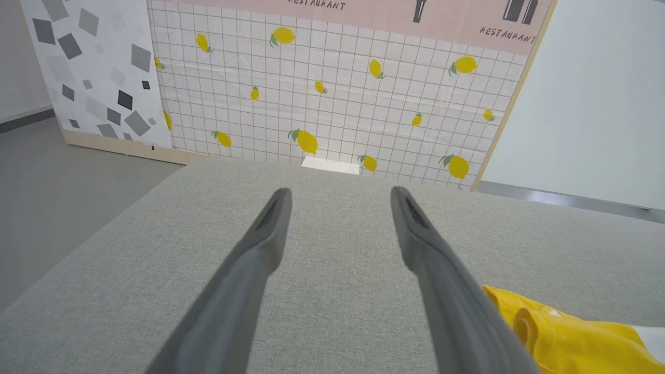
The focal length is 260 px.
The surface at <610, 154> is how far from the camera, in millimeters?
1060 mm

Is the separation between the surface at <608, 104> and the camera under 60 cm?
no

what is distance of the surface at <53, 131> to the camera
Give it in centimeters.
130.9 cm

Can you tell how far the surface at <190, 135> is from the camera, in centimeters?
104.5 cm

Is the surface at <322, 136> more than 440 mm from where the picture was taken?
yes

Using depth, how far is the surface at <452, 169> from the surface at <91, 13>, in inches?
56.1 in

